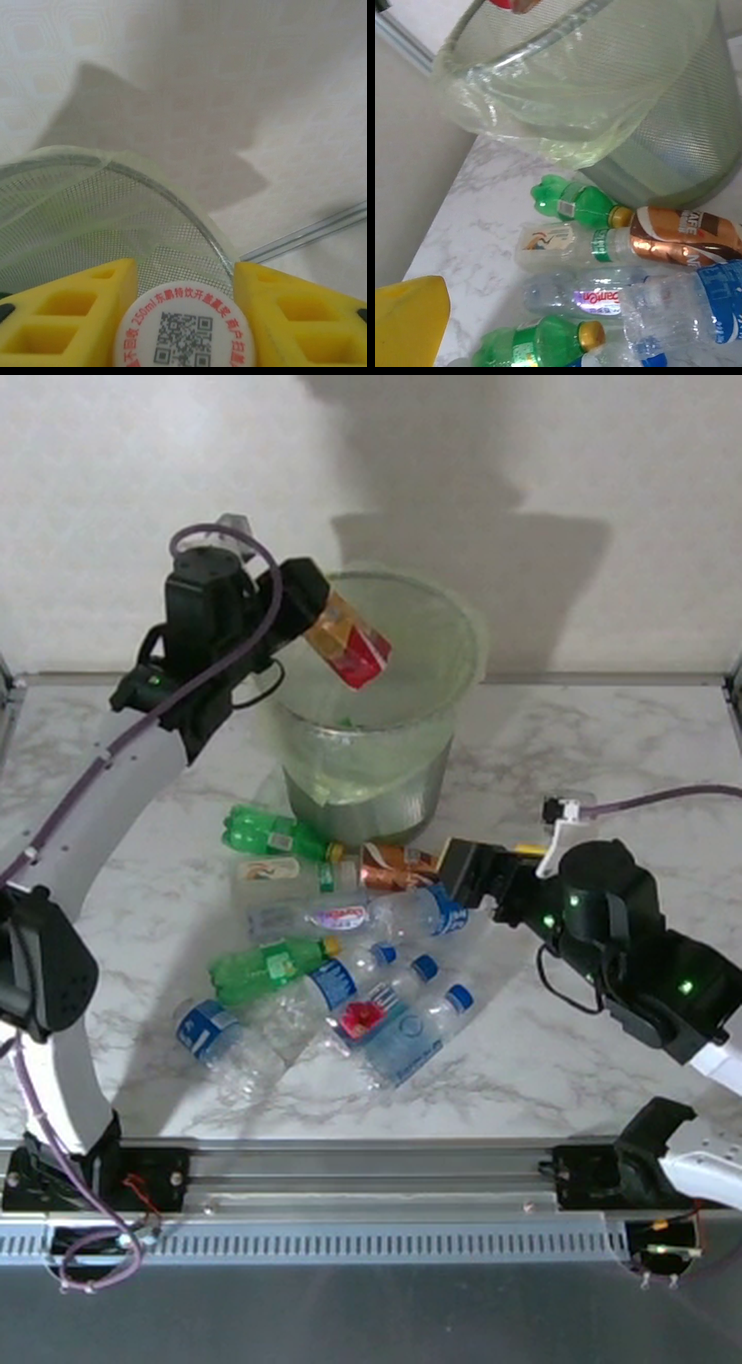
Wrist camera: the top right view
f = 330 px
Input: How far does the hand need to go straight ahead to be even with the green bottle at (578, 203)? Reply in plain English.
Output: Along the gripper's pointing direction, the green bottle at (578, 203) lies ahead of the fingertips by 30.5 cm.
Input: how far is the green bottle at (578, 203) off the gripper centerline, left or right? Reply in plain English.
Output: The off-center distance of the green bottle at (578, 203) from the gripper centerline is 2.5 cm left.
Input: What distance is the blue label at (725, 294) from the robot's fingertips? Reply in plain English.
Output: The blue label at (725, 294) is located 21.4 cm from the end effector's fingertips.
